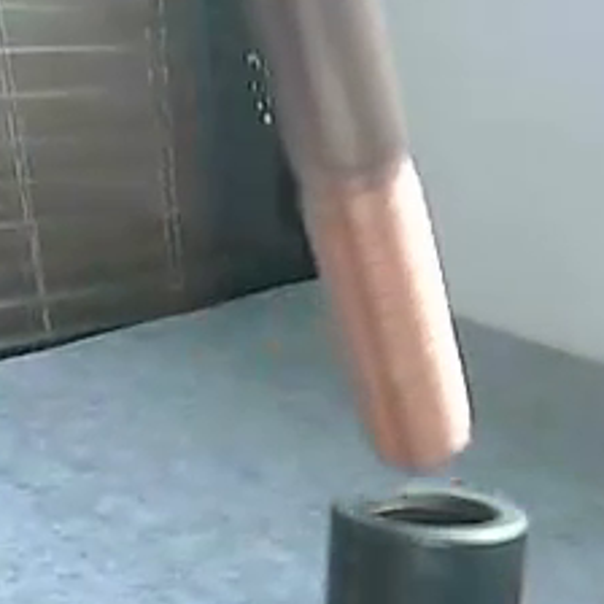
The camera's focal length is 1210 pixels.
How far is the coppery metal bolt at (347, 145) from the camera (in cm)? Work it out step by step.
Actual size ≈ 1.0 cm
Endpoints: (290, 158), (404, 134)
Size in the image = √((404 - 290)² + (158 - 134)²) = 116 px
Depth = focal length · actual size / size in the image = 1210 · 1.0 / 116 = 10.4 cm
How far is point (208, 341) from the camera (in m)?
0.701
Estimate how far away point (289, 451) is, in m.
0.557
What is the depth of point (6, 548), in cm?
47.7
